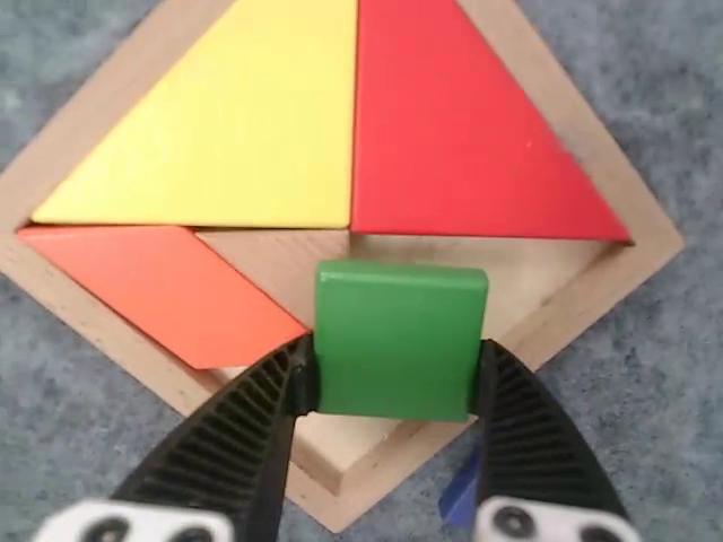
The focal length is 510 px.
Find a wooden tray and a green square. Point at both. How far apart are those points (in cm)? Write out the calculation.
Wooden tray: at (650, 242), depth ≈ 12.8 cm
Green square: at (401, 332), depth ≈ 10.9 cm
Difference in the image plane ≈ 6.6 cm
Depth difference = 12.8 - 10.9 = 1.9 cm
Distance = √(difference in the image plane² + depth difference²) = √(6.6² + 1.9²) = 6.9 cm
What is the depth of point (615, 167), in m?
0.121
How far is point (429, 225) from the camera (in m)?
0.119
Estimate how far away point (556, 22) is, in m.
0.120
